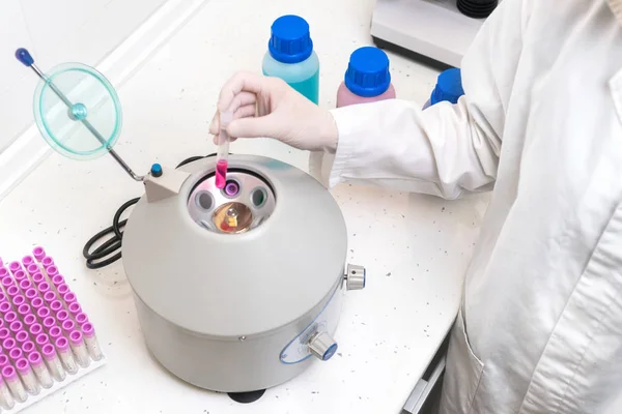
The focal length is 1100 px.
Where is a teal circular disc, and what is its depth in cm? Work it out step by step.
Position in the image: (78, 111)
Opposite edges: (56, 66), (100, 155)
Apparent span = √((100 - 56)² + (155 - 66)²) = 99 px
Actual span ≈ 11.4 cm
Depth = focal length · actual span / apparent span = 1100 · 11.4 / 99 = 126.7 cm
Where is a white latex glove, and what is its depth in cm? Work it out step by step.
Position in the image: (275, 114)
Opposite edges: (220, 94), (337, 136)
Apparent span = √((337 - 220)² + (136 - 94)²) = 124 px
Actual span ≈ 14.7 cm
Depth = focal length · actual span / apparent span = 1100 · 14.7 / 124 = 130.4 cm
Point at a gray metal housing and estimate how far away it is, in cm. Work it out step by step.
Position in the image: (234, 279)
Opposite edges: (151, 350), (330, 197)
Apparent span = √((330 - 151)² + (350 - 197)²) = 235 px
Actual span ≈ 25.3 cm
Depth = focal length · actual span / apparent span = 1100 · 25.3 / 235 = 118.4 cm
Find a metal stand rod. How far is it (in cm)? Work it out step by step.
Position in the image: (87, 125)
Opposite edges: (31, 64), (139, 180)
Apparent span = √((139 - 31)² + (180 - 64)²) = 158 px
Actual span ≈ 18.3 cm
Depth = focal length · actual span / apparent span = 1100 · 18.3 / 158 = 127.4 cm
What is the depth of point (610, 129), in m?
1.137
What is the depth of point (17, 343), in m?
1.216
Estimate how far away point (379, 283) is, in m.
1.364
